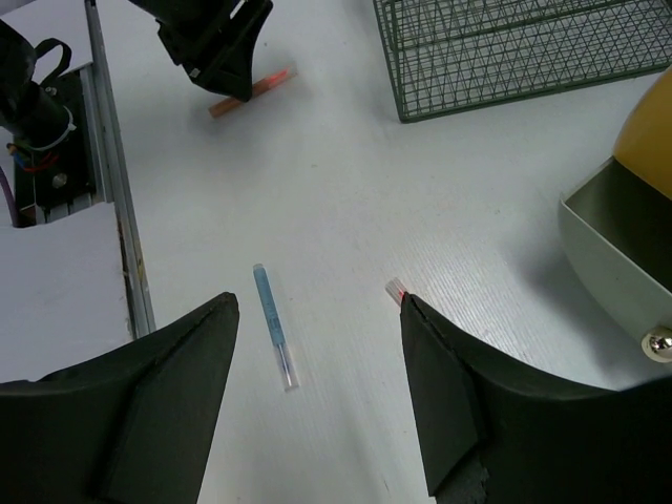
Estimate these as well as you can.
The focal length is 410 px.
Estimate the camera's range to point (72, 313). Say it as you would aloud.

four hundred sixteen millimetres

How far away does point (356, 368) sit from the point where this was shot? Say it as you would aloud.

three hundred forty-nine millimetres

I need to know: is point (653, 229) nearer the camera than point (354, 83) is? Reply YES or NO.

YES

Give an estimate of the distance between point (306, 416) and point (601, 279). Say it as you would aloud.

two hundred forty-seven millimetres

What's the distance from my viewpoint to point (601, 279)? Say it as you would aloud.

two hundred eighty-three millimetres

Can you tell if point (306, 416) is closer to the camera than point (34, 177)? Reply YES or NO.

YES

